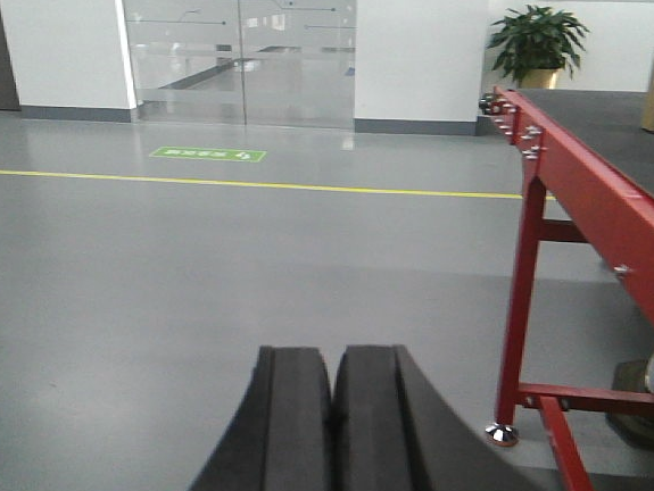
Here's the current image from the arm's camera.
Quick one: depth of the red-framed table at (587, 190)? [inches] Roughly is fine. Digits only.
35

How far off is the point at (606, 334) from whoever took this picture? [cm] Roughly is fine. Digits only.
181

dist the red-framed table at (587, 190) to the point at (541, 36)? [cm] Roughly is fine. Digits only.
335

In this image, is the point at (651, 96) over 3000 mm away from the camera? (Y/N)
N

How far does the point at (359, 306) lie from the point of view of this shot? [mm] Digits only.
1939

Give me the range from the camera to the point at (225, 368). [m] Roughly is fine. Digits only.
1.62

